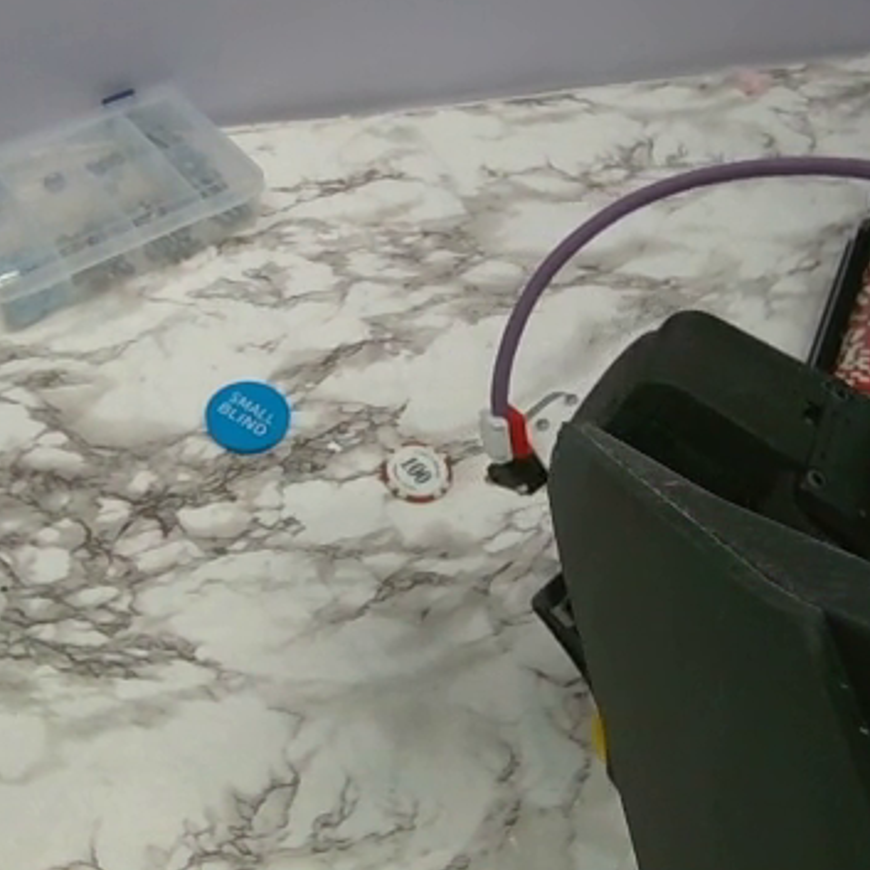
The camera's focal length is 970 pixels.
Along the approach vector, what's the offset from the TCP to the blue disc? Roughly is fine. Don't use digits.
Twenty-five centimetres.
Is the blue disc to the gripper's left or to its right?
Left.
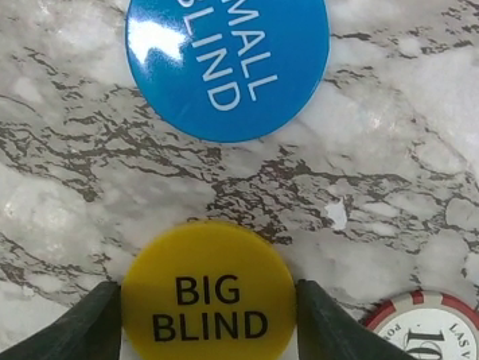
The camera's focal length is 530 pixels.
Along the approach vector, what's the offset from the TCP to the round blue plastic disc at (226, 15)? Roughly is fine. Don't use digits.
Four centimetres.
